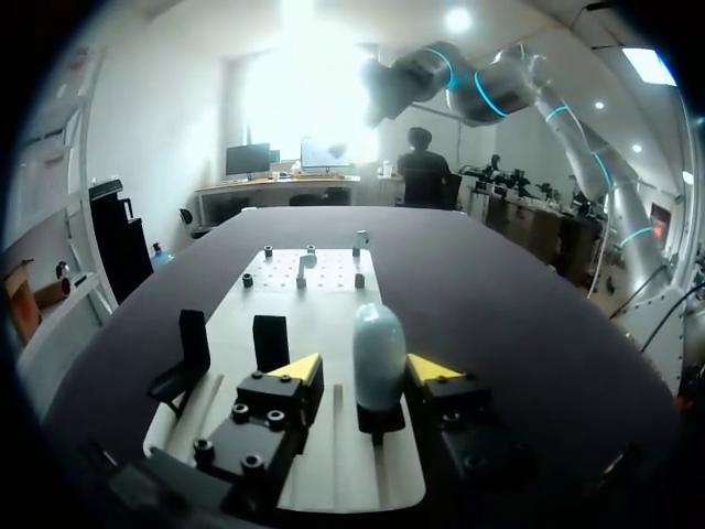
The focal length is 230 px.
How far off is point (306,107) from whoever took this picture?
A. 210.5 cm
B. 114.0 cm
A
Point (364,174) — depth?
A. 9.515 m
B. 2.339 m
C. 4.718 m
B
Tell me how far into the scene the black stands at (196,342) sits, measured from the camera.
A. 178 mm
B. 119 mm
B
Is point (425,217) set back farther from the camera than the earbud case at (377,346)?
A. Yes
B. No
A
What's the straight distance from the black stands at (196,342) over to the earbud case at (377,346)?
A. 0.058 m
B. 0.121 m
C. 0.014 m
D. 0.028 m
B
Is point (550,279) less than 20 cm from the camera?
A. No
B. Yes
A
